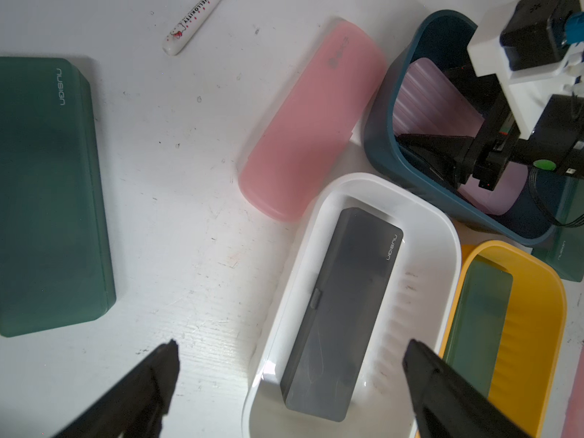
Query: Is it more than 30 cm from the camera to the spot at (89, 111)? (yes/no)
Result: no
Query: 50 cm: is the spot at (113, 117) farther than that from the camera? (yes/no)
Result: no
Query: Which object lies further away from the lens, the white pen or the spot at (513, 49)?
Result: the white pen
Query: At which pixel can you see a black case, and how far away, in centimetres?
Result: (344, 315), 25.1 cm
